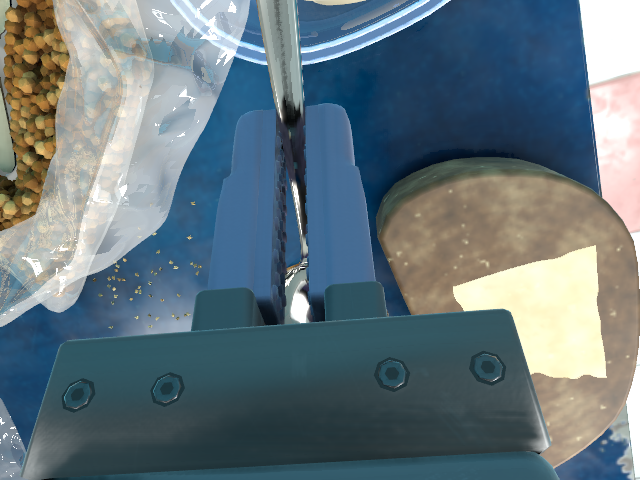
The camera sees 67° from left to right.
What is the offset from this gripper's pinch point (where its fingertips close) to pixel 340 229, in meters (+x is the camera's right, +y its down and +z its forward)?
(0.011, 0.026, -0.033)

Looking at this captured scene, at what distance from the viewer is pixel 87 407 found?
0.067m

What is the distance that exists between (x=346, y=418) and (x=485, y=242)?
6.16 inches

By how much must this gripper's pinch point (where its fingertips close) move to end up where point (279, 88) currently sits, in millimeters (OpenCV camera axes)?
(-3, -7, -13)

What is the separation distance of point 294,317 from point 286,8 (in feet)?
0.333

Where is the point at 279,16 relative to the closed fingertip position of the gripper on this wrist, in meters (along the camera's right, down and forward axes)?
(-0.002, -0.021, -0.021)

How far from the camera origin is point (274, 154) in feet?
0.362

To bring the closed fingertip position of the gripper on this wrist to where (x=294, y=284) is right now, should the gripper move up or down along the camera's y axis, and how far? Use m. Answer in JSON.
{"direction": "down", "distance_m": 0.043}

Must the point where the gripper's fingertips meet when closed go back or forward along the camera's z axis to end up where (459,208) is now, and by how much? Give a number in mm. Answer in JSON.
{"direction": "forward", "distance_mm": 73}

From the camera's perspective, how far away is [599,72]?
34.16 inches

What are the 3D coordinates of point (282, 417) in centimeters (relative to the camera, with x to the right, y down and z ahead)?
(-0.5, 2.4, 6.4)

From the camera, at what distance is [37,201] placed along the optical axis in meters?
0.239

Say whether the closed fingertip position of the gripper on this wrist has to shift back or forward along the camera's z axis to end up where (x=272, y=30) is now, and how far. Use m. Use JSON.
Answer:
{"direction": "back", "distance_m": 0.019}

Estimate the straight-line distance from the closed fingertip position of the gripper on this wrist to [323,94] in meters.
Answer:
0.110

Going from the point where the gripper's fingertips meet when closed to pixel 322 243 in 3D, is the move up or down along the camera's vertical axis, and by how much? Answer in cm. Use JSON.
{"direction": "down", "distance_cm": 2.9}

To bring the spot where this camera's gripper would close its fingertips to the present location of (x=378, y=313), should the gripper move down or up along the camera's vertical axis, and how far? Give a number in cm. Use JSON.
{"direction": "down", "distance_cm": 4.1}

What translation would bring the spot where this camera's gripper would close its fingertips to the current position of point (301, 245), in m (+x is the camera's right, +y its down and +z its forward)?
(0.001, 0.030, 0.010)

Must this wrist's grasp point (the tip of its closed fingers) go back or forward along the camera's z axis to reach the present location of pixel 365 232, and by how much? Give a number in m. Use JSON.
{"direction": "back", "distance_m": 0.033}

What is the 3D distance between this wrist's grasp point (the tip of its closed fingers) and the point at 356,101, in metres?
0.111
